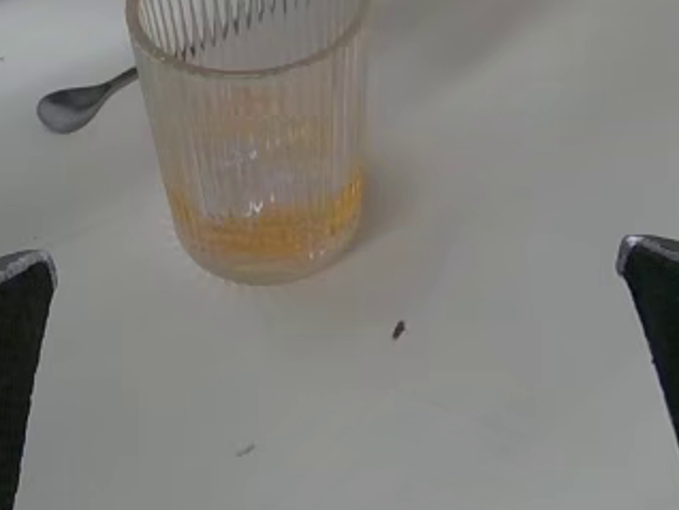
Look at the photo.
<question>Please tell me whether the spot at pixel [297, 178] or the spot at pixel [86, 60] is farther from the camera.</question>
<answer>The spot at pixel [86, 60].</answer>
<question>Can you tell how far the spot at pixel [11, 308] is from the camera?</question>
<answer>The camera is 8.6 centimeters from the spot at pixel [11, 308].</answer>
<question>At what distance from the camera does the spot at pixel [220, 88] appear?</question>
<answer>Estimated at 21.9 centimeters.</answer>
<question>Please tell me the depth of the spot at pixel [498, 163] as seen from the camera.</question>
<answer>31.3 centimeters.</answer>
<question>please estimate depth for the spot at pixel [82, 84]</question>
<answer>33.5 centimeters or so.</answer>
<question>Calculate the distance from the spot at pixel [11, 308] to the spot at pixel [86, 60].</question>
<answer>Somewhere around 28.1 centimeters.</answer>
